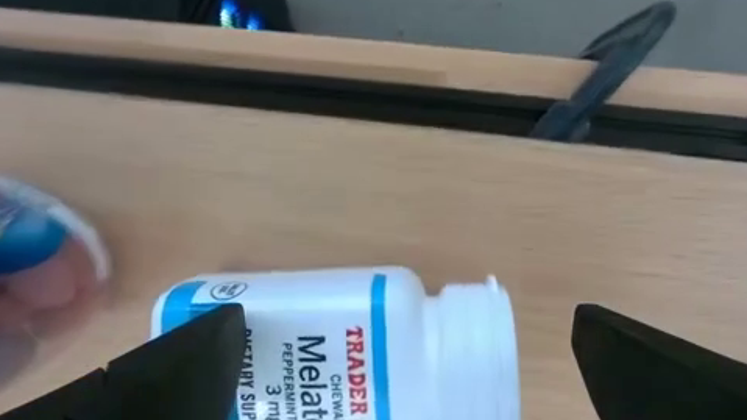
Q: If pixels are streamed from the bottom row upward, does the toppled white bottle at (379, 378) arrive before the white cap at (473, 311)?
A: yes
Q: If the image is revealed gradually from the bottom up, which of the white cap at (473, 311) or the toppled white bottle at (379, 378) appears last?
A: the white cap
